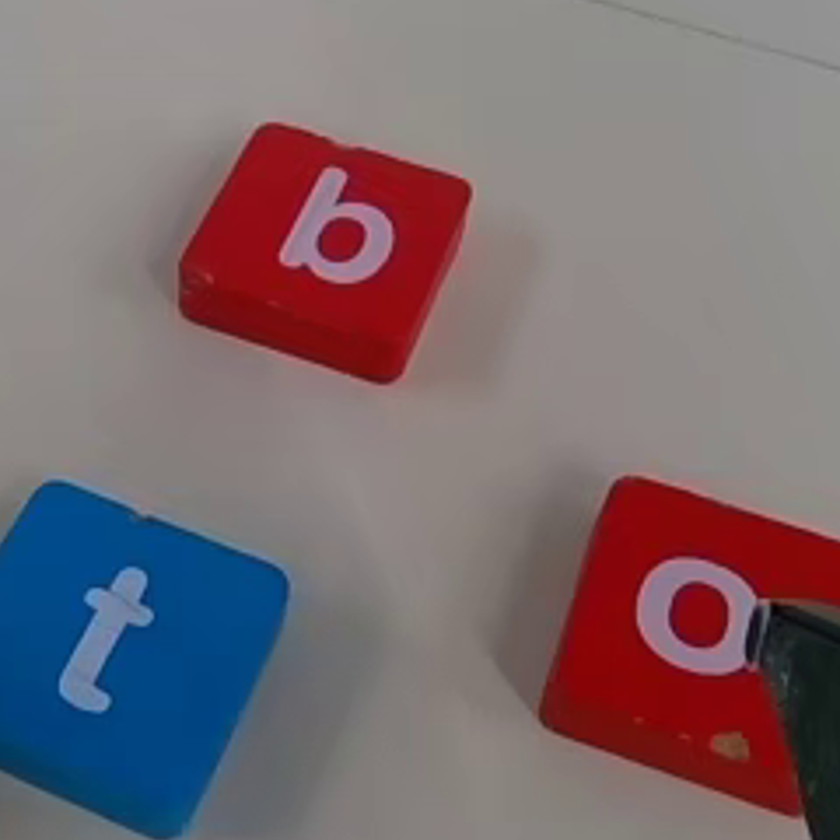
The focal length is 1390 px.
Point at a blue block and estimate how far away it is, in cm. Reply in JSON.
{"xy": [103, 656], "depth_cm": 14.3}
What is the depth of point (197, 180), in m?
0.191
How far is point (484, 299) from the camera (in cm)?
18.1
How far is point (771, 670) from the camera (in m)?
0.103
